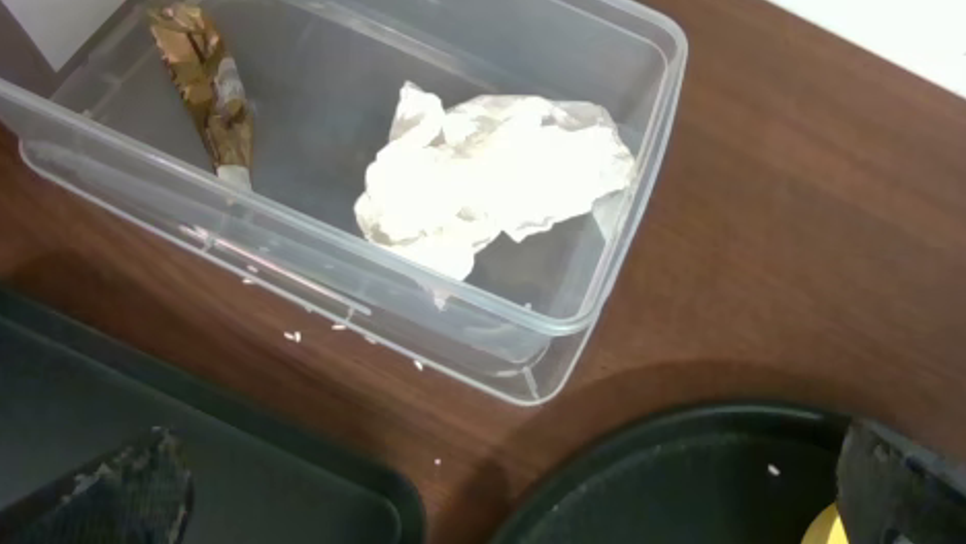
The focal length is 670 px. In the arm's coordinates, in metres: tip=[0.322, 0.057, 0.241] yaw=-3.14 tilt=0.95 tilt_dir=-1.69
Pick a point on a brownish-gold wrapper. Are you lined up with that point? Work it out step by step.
Brownish-gold wrapper: at (202, 69)
Going straight down, the gripper lands at: (426, 537)
Error right in the image ≈ -0.146 m
Error up in the image ≈ 0.242 m
Image right, in the arm's axes = (cos(yaw), sin(yaw)) = (cos(-3.14), sin(-3.14)) = (-1.000, -0.002)
Image up, in the arm's axes = (-sin(yaw), cos(yaw)) = (0.002, -1.000)
Move = error right × image right + error up × image up = -0.146 × (-1.000, -0.002) + 0.242 × (0.002, -1.000) = (0.146, -0.242) m
New position = tip + move = (0.322, 0.057) + (0.146, -0.242) = (0.468, -0.185) m
Distance to move = √(0.146² + (-0.242)²) = 0.283 m
Lined up (within 0.02 m)? 0.283 ≥ 0.02, so no
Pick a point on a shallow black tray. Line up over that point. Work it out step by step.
Shallow black tray: at (3, 394)
Going straight down, the gripper lands at: (426, 537)
Error right in the image ≈ -0.199 m
Error up in the image ≈ 0.057 m
Image right, in the arm's axes = (cos(yaw), sin(yaw)) = (cos(-3.14), sin(-3.14)) = (-1.000, -0.002)
Image up, in the arm's axes = (-sin(yaw), cos(yaw)) = (0.002, -1.000)
Move = error right × image right + error up × image up = -0.199 × (-1.000, -0.002) + 0.057 × (0.002, -1.000) = (0.199, -0.057) m
New position = tip + move = (0.322, 0.057) + (0.199, -0.057) = (0.521, 0.000) m
Distance to move = √(0.199² + (-0.057)²) = 0.207 m
Lined up to begin with (within 0.02 m)? 0.207 ≥ 0.02, so no
